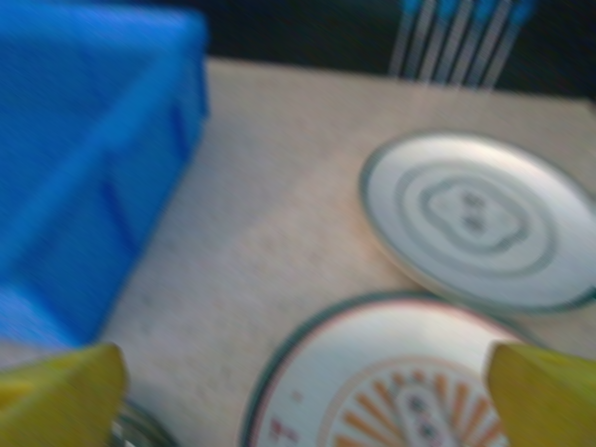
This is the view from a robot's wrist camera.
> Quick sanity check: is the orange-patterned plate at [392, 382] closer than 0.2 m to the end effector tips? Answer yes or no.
Yes
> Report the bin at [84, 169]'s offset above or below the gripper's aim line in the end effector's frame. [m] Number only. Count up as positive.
0.026
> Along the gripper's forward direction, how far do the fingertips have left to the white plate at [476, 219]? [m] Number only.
0.191
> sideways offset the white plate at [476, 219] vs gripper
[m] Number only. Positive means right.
0.137
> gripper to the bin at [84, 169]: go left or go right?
left
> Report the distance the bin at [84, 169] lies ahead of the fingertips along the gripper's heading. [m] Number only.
0.081
